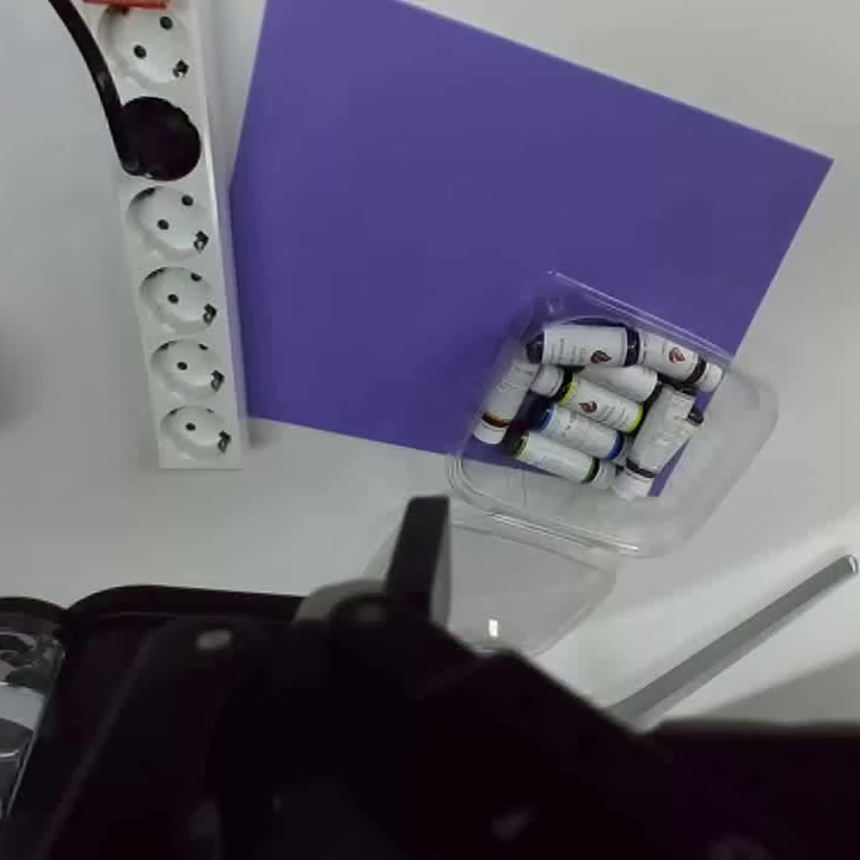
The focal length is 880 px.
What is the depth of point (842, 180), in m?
0.533
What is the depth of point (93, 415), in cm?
54.1
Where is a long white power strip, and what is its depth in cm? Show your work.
Position in the image: (152, 40)
Edges: (124, 238), (229, 228)
Span in the image = √((229 - 124)² + (238 - 228)²) = 105 px
True span ≈ 5.1 cm
Depth = focal length × true span / span in the image = 880 × 5.1 / 105 = 42.7 cm
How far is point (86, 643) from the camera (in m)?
0.601
